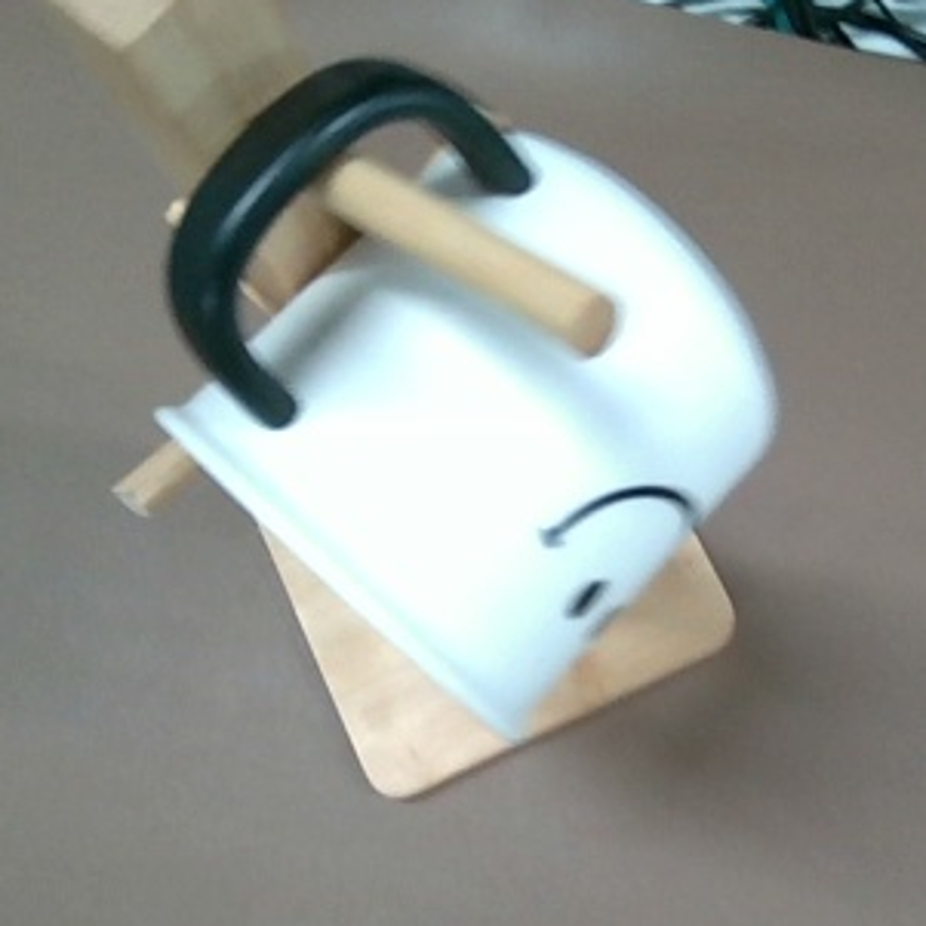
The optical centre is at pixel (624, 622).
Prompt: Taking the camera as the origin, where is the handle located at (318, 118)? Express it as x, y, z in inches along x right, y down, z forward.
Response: (-1.8, -2.9, 6.9)

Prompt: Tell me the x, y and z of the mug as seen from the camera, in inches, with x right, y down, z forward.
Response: (-0.9, -0.9, 7.9)

